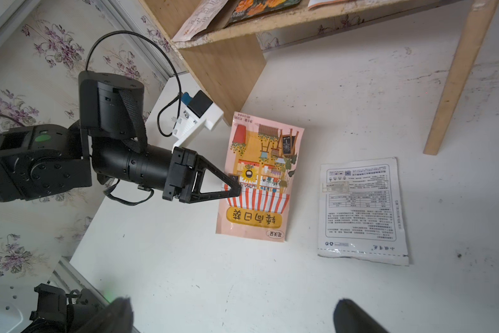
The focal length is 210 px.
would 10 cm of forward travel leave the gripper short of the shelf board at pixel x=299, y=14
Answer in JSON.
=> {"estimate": true}
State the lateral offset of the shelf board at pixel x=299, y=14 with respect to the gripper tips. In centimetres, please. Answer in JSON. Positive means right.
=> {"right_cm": 7.4}
